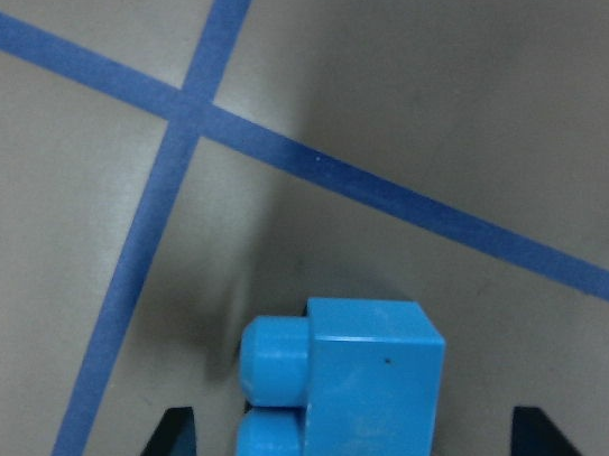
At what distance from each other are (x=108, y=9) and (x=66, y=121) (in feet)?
0.11

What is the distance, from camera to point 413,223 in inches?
6.68

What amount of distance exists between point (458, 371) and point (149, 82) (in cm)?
14.0

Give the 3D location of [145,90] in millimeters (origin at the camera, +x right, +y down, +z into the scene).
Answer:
(-47, -41, 156)

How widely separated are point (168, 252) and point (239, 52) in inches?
2.59

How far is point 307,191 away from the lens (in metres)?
0.17

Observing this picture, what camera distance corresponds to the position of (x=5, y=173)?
0.520ft

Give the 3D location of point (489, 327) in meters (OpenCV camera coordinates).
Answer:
(0.064, 0.035, 0.180)

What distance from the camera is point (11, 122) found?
0.15m

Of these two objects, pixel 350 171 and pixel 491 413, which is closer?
pixel 350 171

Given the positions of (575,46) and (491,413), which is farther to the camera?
(491,413)

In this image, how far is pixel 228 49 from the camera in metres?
0.15

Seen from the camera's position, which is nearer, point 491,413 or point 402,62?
point 402,62

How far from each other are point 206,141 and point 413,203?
0.224 feet

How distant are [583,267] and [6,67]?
19.3 cm

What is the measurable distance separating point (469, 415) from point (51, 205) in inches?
6.25

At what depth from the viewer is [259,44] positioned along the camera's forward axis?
15.4 centimetres

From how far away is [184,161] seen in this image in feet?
0.53

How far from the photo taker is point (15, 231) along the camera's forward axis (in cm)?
16.3

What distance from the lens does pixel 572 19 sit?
158mm

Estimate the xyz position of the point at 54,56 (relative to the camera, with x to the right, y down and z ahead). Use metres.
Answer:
(-0.072, -0.050, 0.152)
